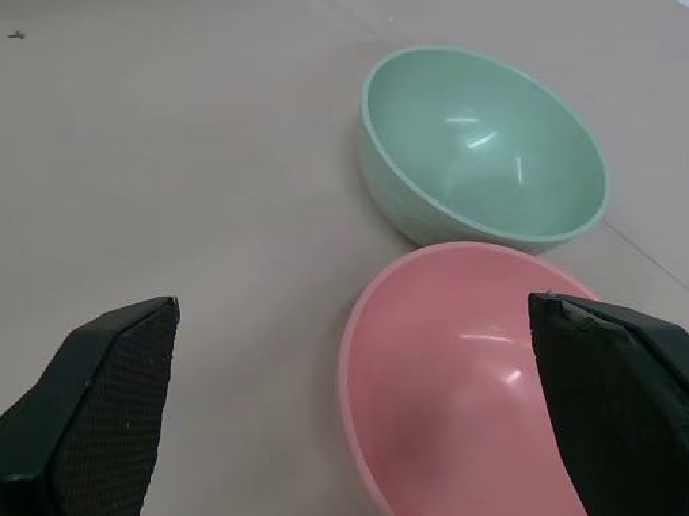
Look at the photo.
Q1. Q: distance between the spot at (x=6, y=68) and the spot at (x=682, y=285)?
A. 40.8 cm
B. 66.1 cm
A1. A

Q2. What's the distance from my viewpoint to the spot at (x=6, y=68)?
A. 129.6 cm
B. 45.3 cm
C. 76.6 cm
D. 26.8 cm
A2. D

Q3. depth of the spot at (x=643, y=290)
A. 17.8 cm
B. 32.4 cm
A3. B

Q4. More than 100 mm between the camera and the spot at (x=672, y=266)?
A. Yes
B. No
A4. A

